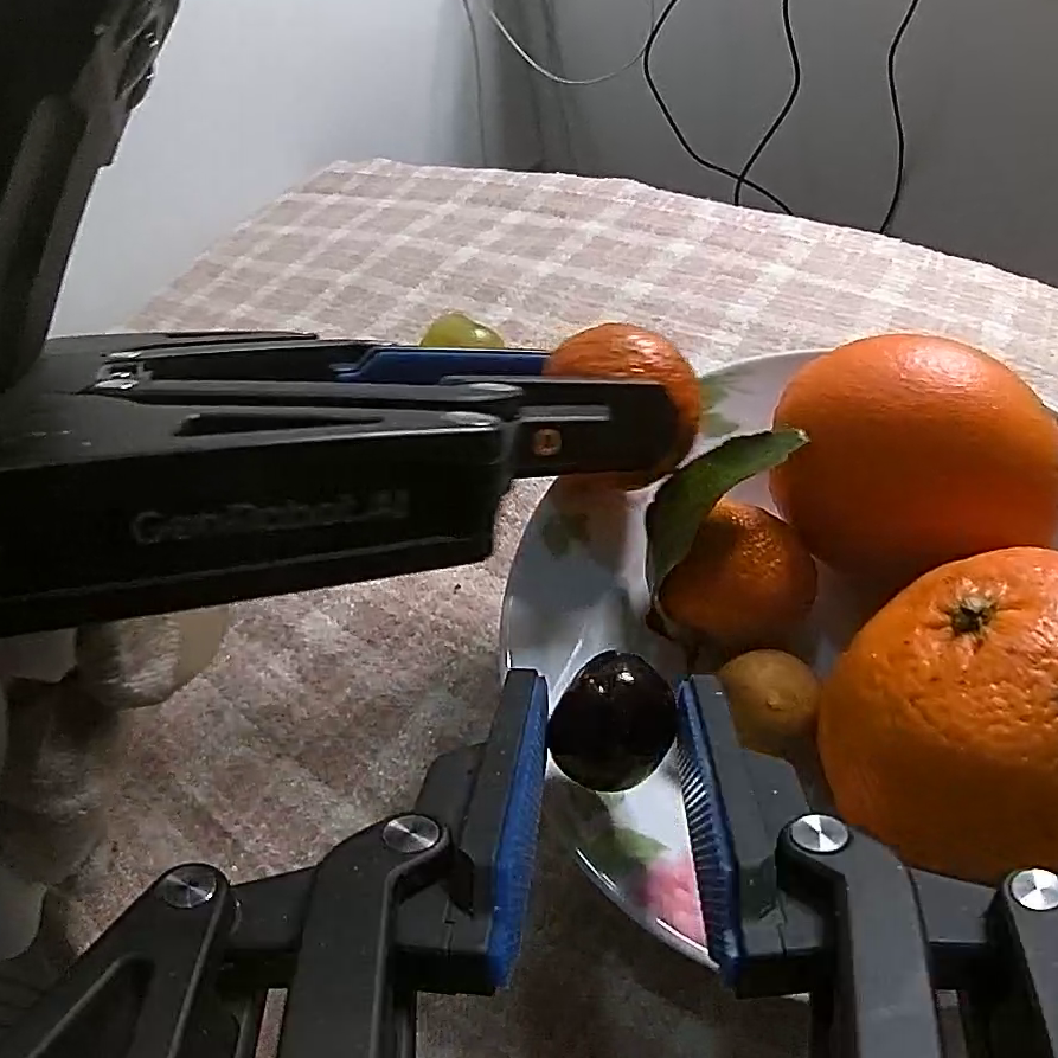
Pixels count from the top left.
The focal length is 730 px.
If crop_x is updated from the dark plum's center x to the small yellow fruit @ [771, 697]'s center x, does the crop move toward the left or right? right
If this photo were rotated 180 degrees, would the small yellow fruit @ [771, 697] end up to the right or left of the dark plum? left
